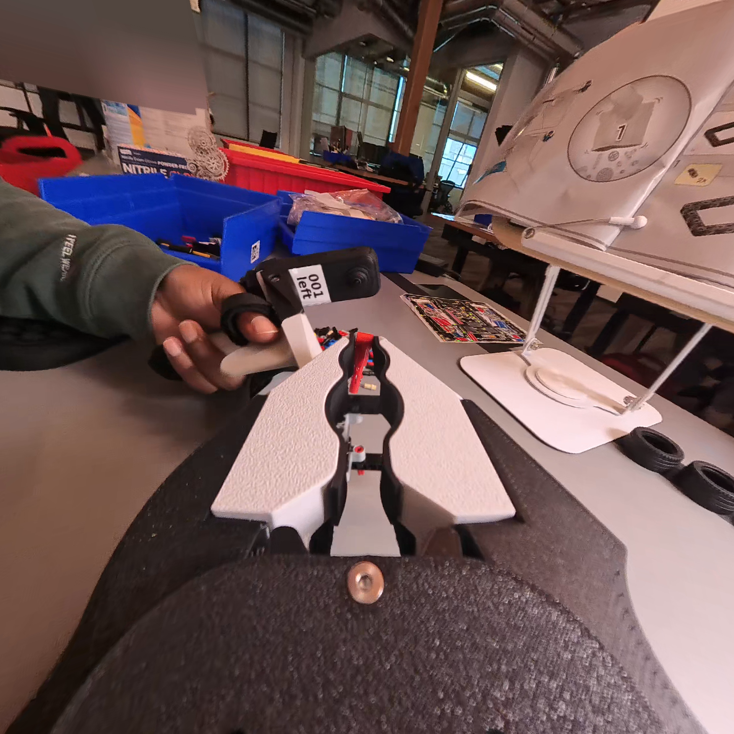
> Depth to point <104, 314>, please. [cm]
24.6 centimetres
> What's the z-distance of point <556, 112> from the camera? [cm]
33.0 centimetres
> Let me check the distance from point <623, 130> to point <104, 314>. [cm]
47.7 centimetres
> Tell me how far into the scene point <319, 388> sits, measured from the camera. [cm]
9.9 centimetres
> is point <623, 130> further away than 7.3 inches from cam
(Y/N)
Y
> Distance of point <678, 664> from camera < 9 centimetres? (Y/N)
N
